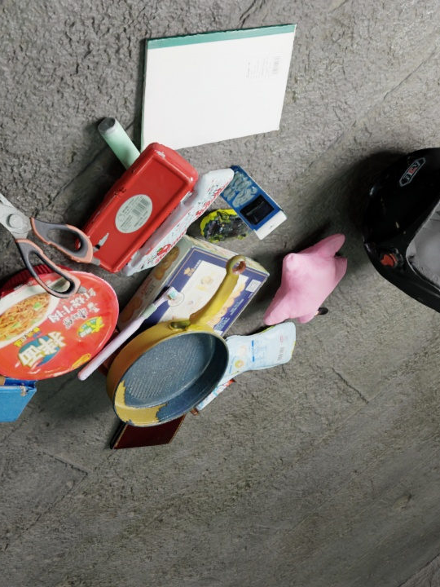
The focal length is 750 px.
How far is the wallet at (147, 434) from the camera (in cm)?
134.2
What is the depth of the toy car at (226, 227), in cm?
110.0
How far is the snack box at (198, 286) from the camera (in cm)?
115.8
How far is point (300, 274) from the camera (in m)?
1.21
